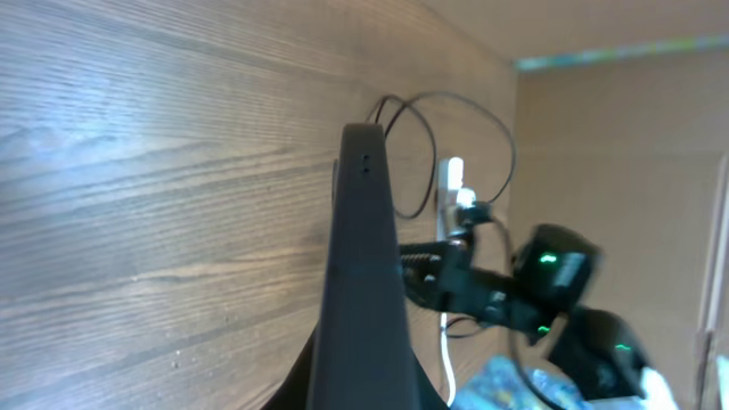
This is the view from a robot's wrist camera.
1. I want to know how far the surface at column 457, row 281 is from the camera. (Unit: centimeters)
Maybe 38.6 centimeters.
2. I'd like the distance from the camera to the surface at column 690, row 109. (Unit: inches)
It's about 30.2 inches away.
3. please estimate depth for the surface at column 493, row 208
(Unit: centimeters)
Close to 95.2 centimeters.
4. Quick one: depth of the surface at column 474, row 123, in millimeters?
Depth: 815 millimeters.
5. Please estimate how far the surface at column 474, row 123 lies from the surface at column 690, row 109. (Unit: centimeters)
Somewhere around 44.5 centimeters.
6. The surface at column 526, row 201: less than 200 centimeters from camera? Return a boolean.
True
